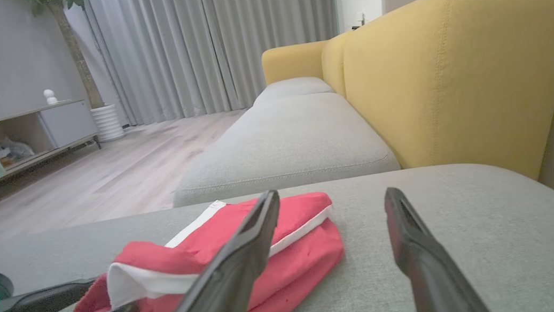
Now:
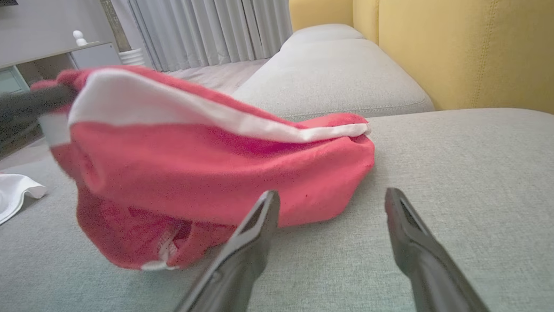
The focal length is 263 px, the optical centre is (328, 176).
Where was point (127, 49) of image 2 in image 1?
[100, 105]
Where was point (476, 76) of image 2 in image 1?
[431, 133]
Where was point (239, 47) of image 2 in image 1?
[214, 99]
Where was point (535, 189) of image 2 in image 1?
[485, 263]
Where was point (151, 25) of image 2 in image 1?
[126, 82]
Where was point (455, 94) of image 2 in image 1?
[415, 149]
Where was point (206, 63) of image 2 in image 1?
[182, 115]
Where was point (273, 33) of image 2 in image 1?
[248, 85]
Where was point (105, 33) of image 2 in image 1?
[78, 91]
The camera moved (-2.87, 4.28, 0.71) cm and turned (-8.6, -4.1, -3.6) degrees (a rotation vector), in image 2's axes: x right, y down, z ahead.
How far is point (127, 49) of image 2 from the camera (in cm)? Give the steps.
Match in image 1: (100, 105)
Lens distortion: too large to triangulate
Depth: about 277.9 cm
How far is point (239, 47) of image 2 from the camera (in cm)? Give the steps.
Match in image 1: (214, 99)
Lens distortion: small
With the camera's turn undone = (214, 99) rotated by (8.6, 4.1, 3.6) degrees = (236, 50)
Parallax in x = 236 - 239 = -3 px, too small to triangulate
Depth: about 337.3 cm
